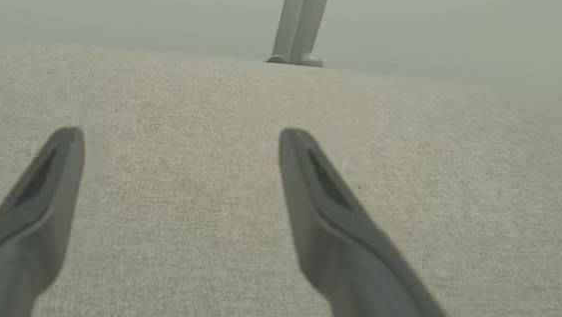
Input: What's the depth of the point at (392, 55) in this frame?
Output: 0.874 m.
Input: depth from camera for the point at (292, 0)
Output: 0.770 m.
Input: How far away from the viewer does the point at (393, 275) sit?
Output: 0.076 m.
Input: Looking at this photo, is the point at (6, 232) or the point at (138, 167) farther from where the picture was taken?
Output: The point at (138, 167).
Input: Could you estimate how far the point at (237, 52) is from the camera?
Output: 0.796 m.
